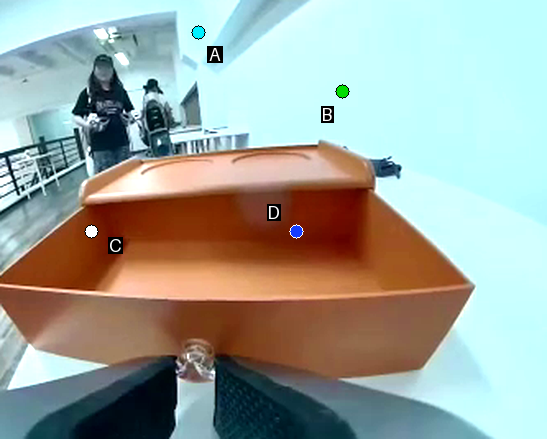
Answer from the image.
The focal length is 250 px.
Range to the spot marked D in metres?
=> 0.238
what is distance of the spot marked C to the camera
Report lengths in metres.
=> 0.194
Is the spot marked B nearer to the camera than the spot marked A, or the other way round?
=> spot marked B
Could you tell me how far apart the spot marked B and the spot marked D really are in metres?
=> 0.822
